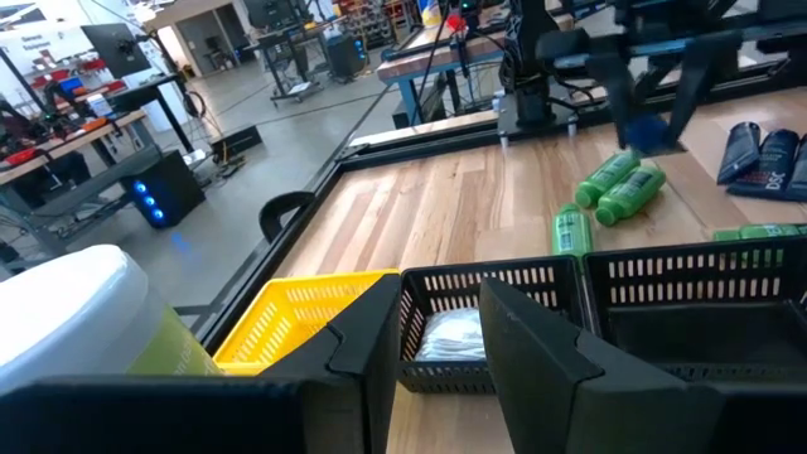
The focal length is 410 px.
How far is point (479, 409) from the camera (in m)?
0.30
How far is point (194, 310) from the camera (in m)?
2.21
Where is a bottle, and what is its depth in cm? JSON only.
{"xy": [623, 201], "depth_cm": 43.1}
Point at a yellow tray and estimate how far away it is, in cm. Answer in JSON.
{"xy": [298, 303], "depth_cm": 42.8}
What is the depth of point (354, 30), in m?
4.76
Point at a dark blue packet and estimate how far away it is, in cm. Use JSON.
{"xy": [740, 157], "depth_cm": 43.4}
